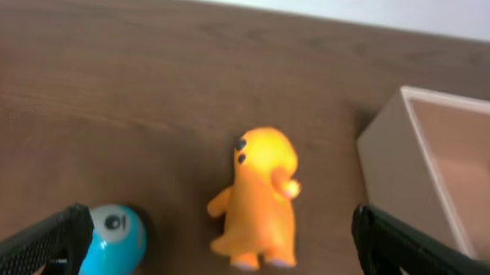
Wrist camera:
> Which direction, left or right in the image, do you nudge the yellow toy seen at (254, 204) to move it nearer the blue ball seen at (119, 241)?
left
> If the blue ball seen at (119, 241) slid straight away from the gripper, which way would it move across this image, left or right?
left
